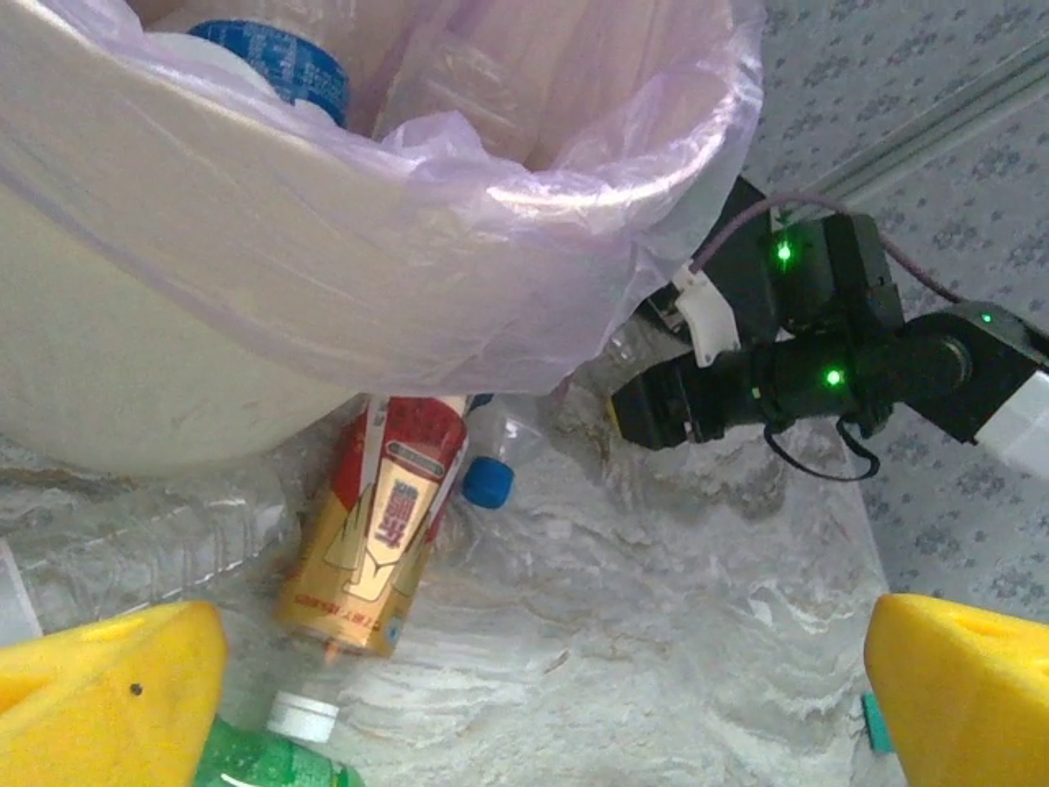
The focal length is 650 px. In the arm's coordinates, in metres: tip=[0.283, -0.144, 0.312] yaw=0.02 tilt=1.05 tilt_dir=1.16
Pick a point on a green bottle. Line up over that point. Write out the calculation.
Green bottle: at (238, 758)
Where the gripper would land: (184, 688)
Offset right in the picture ≈ 0.020 m
Offset up in the picture ≈ -0.028 m
Picture right, in the arm's axes = (cos(yaw), sin(yaw)) = (cos(0.02), sin(0.02)) = (1.000, 0.020)
Picture up, in the arm's axes = (-sin(yaw), cos(yaw)) = (-0.020, 1.000)
Move = offset right × picture right + offset up × picture up = 0.020 × (1.000, 0.020) + (-0.028) × (-0.020, 1.000) = (0.021, -0.028) m
Target = tip + move = (0.283, -0.144) + (0.021, -0.028) = (0.304, -0.172) m
Length of the move = √(0.021² + (-0.028)²) = 0.035 m
Lined up before moving (within 0.02 m)? 0.035 ≥ 0.02, so no
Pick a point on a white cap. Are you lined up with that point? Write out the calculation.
White cap: at (297, 717)
Where the gripper would land: (184, 688)
Offset right in the picture ≈ 0.045 m
Offset up in the picture ≈ -0.012 m
Picture right, in the arm's axes = (cos(yaw), sin(yaw)) = (cos(0.02), sin(0.02)) = (1.000, 0.020)
Picture up, in the arm's axes = (-sin(yaw), cos(yaw)) = (-0.020, 1.000)
Move = offset right × picture right + offset up × picture up = 0.045 × (1.000, 0.020) + (-0.012) × (-0.020, 1.000) = (0.045, -0.011) m
Target = tip + move = (0.283, -0.144) + (0.045, -0.011) = (0.328, -0.155) m
Length of the move = √(0.045² + (-0.011)²) = 0.046 m
Lined up (within 0.02 m)? 0.046 ≥ 0.02, so no
